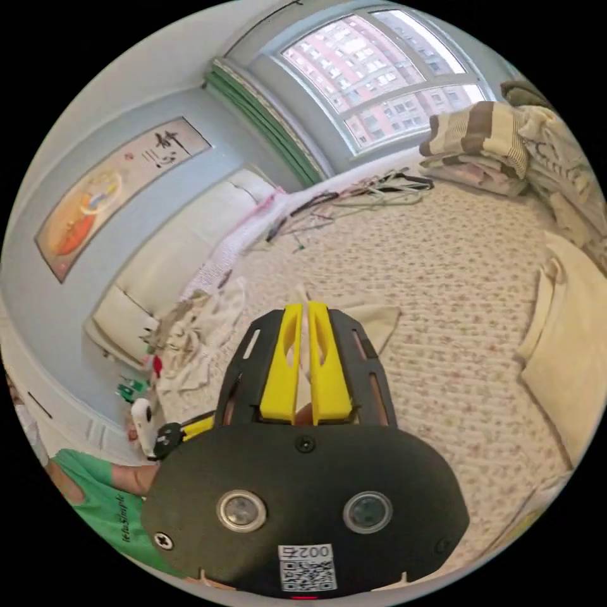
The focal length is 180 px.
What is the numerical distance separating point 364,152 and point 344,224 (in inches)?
80.27

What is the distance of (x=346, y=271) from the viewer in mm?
475

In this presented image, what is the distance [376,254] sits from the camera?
0.445 metres

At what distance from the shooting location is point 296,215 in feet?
3.835

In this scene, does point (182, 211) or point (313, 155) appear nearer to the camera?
point (182, 211)

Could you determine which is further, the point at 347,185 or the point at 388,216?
the point at 347,185

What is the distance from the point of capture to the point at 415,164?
0.613m

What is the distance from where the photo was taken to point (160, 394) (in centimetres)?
70.8

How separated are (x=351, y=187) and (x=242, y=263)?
2.892ft

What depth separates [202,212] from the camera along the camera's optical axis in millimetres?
1403

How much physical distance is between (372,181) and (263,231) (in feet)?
3.053

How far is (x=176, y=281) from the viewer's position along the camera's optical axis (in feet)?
4.075

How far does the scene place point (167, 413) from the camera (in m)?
0.564

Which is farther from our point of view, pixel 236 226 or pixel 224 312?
pixel 236 226

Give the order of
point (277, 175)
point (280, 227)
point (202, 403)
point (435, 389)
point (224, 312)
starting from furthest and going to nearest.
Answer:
1. point (277, 175)
2. point (280, 227)
3. point (224, 312)
4. point (202, 403)
5. point (435, 389)

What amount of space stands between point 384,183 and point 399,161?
0.419 metres

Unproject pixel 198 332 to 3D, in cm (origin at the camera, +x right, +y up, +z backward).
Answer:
(-43.5, -9.9, -63.8)

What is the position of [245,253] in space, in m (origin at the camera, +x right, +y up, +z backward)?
(-0.483, 0.431, -1.326)

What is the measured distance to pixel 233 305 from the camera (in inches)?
28.79

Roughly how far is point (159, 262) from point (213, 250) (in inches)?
19.46

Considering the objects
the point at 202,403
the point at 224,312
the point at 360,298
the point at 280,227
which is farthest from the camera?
the point at 280,227

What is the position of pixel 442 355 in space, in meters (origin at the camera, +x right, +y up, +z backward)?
(0.201, -0.069, -0.211)

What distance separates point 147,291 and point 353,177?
1.795 m
